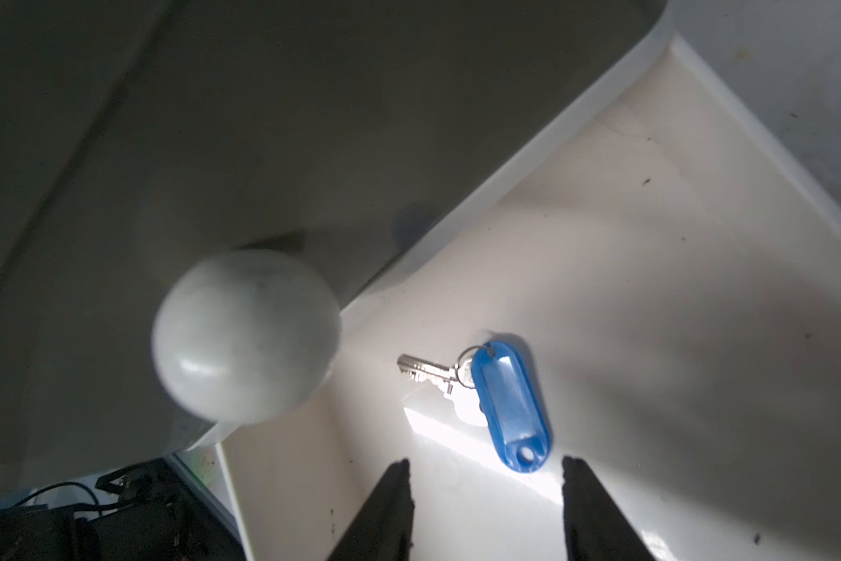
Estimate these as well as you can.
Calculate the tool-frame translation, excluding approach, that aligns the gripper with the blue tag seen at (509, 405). right by 0.5 inches / down by 0.9 inches
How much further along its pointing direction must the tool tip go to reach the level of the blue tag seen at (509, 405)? approx. 1.7 inches
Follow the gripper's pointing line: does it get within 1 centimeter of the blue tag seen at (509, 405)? no
